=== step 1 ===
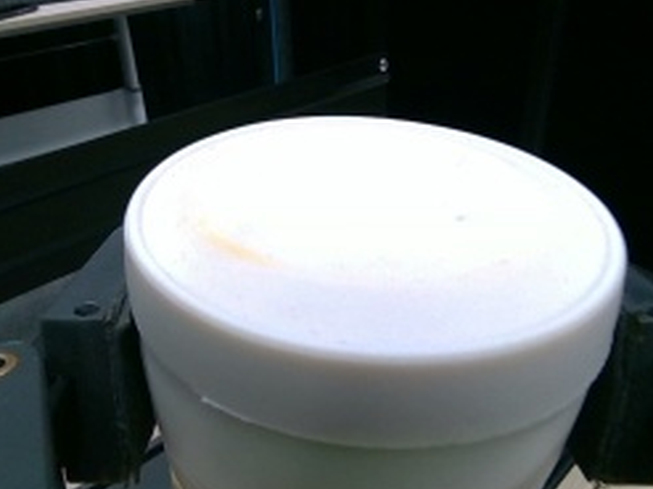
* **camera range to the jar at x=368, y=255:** 3 inches
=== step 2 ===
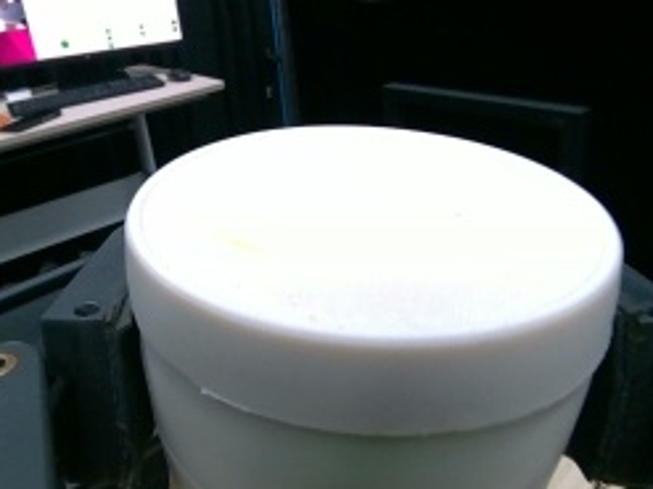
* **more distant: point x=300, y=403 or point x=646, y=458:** Point x=646, y=458
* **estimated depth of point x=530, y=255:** 3 inches
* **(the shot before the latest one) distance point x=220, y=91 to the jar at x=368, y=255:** 95 inches
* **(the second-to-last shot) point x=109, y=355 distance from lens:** 3 inches
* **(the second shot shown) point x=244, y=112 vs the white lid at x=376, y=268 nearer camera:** The white lid at x=376, y=268
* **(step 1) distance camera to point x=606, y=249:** 3 inches
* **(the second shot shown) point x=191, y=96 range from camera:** 62 inches
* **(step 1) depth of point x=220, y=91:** 92 inches
